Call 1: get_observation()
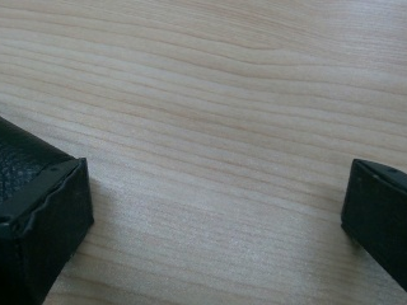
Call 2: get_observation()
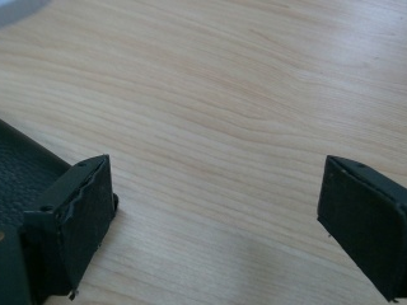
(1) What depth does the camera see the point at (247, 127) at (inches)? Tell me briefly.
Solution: Around 6.7 inches.
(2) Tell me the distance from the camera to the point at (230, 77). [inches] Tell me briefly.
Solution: The point at (230, 77) sits about 7.7 inches away.
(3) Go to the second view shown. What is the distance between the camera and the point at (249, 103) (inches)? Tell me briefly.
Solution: I'd estimate 7.2 inches.
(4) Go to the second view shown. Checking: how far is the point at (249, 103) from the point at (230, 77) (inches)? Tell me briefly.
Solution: It's about 1.1 inches.
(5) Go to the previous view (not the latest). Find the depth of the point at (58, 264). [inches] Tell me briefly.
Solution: 2.6 inches or so.
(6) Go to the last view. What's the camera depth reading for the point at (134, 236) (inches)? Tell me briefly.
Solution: The point at (134, 236) sits about 4.9 inches away.
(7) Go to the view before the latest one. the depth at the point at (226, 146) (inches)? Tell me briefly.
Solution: The point at (226, 146) sits about 4.3 inches away.
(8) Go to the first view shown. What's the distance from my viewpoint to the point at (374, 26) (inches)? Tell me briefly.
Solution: It's 5.7 inches away.
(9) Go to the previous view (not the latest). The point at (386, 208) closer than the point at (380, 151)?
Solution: yes
